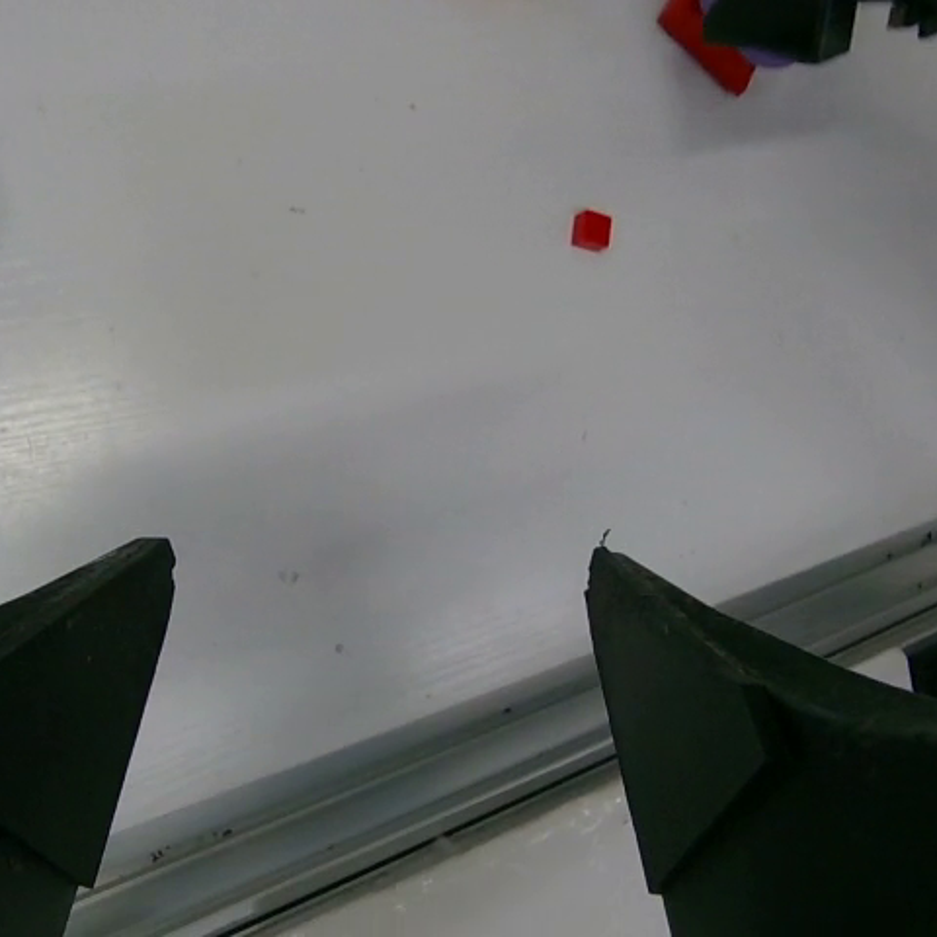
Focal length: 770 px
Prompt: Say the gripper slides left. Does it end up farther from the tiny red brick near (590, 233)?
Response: Yes

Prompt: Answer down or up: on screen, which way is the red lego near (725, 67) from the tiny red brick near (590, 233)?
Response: Up

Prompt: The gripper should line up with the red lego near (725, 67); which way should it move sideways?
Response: Right

